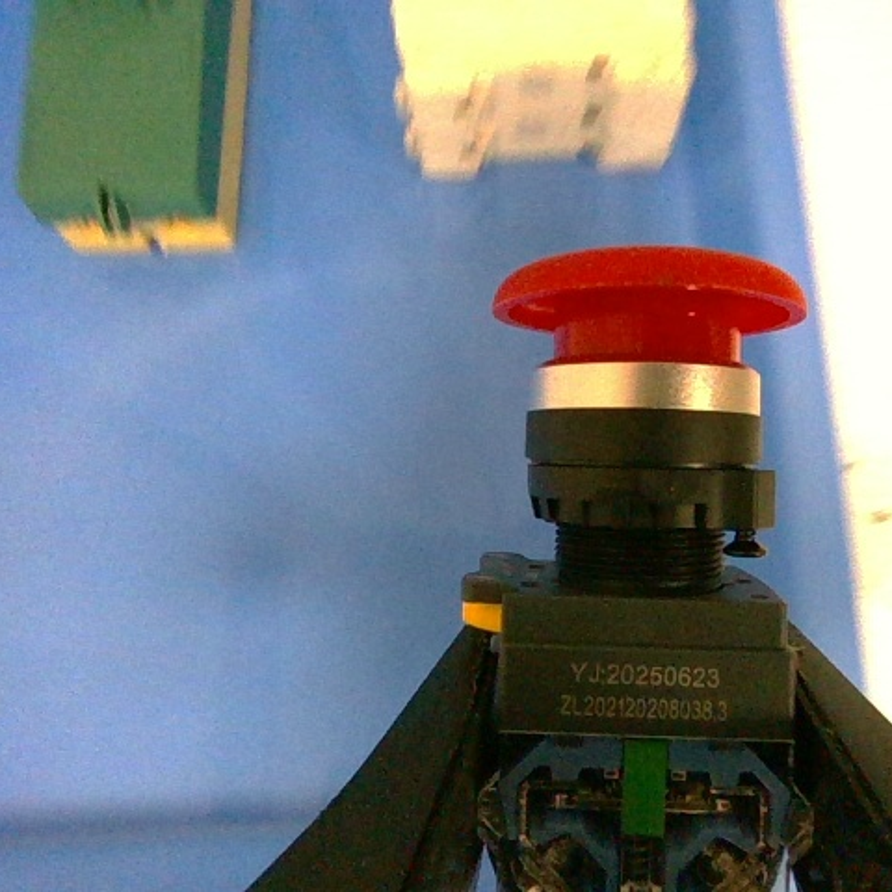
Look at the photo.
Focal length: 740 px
Comparing how far the green switch block at pixel <138, 82> and the red-capped push button are from the camera, the nearer is the red-capped push button.
The red-capped push button is approximately 1.2 cm in width.
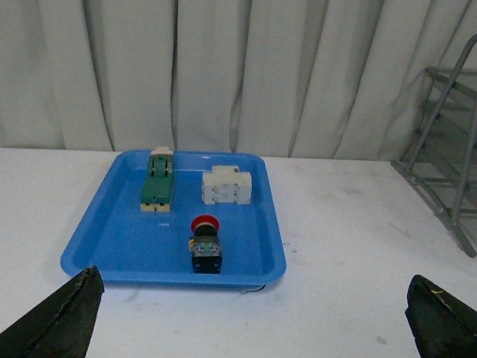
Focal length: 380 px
Comparing how far the blue tray and the white terminal block at pixel <226, 184> are from the camera, the nearer is the blue tray.
The white terminal block at pixel <226, 184> is approximately 7.4 cm in width.
